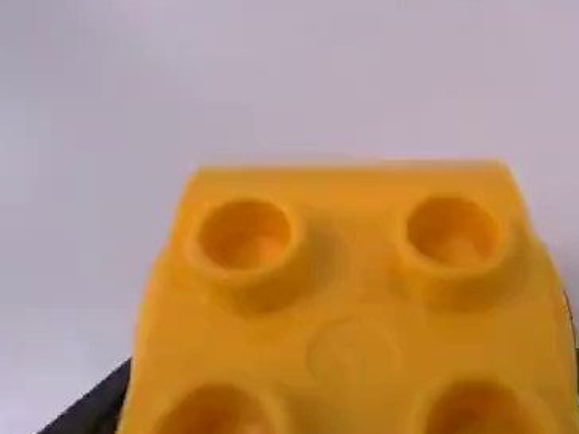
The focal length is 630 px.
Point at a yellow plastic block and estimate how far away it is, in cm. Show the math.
Position in the image: (355, 342)
Edges: (134, 347), (575, 347)
Apparent size = 575 - 134 = 441 px
Actual size ≈ 4.7 cm
Distance = focal length · actual size / apparent size = 630 · 4.7 / 441 = 6.7 cm
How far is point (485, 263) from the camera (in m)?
0.07
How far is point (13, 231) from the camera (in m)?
0.20
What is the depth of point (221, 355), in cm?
6.4
